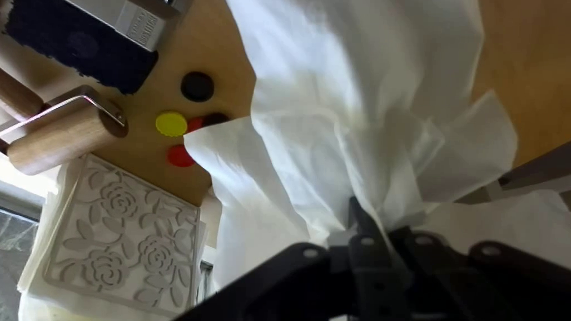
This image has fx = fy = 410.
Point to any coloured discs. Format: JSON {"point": [171, 124]}
